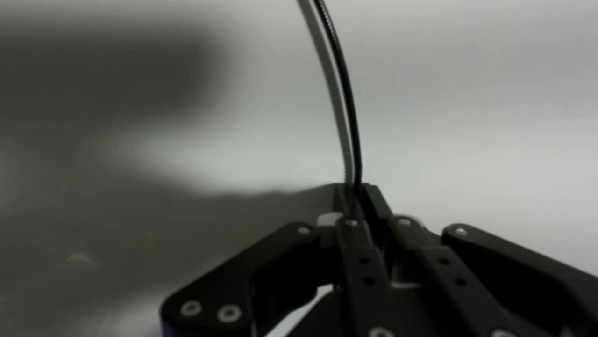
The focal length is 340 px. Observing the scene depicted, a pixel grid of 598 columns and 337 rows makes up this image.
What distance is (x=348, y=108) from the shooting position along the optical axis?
151 millimetres

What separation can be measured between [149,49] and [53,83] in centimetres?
4.1

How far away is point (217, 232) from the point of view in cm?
17.9

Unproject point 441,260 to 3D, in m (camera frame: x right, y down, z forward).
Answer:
(0.040, 0.026, 0.098)

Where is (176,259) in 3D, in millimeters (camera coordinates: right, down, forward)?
(-66, 48, 184)

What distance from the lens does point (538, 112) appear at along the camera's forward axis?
0.540 feet

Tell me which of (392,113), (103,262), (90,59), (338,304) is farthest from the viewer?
(103,262)

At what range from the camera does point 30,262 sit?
17.6cm

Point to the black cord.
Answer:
(347, 89)

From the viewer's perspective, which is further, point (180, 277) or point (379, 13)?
point (180, 277)

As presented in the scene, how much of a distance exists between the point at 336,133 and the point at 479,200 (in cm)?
9.0

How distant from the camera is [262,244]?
0.112 meters

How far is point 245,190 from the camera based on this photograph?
169 millimetres

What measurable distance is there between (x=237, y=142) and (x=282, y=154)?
2.2cm

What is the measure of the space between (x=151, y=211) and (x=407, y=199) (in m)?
0.130

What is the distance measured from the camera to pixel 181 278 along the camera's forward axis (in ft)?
0.625

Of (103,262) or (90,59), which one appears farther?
(103,262)

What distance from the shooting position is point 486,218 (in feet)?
0.626
